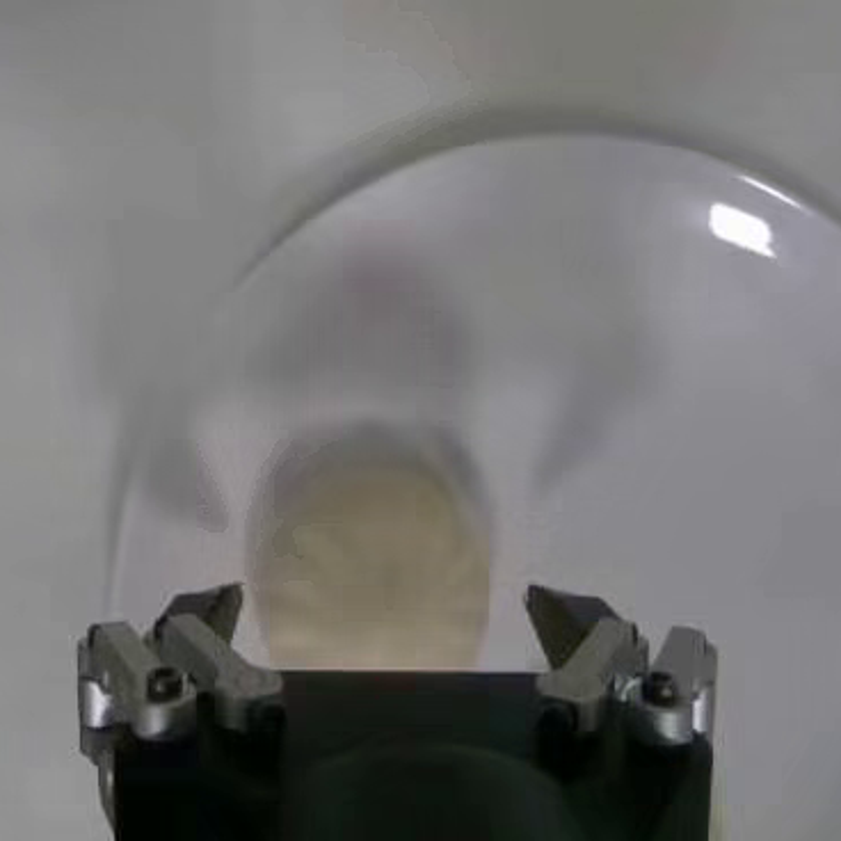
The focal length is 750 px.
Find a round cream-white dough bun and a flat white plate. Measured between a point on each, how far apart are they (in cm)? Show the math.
Round cream-white dough bun: pixel (371, 549), depth ≈ 26.2 cm
Flat white plate: pixel (803, 410), depth ≈ 27.9 cm
Gap in the image plane ≈ 17.0 cm
Depth gap = 27.9 − 26.2 = 1.7 cm
Total distance = √(gap in the image plane² + depth gap²) = √(17.0² + 1.7²) = 17.1 cm
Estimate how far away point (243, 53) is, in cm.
27.1
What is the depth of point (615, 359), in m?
0.27
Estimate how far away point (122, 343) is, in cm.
26.6
